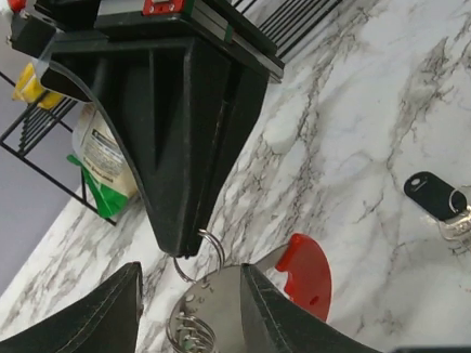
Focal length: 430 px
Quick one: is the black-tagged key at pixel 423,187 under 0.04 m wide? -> yes
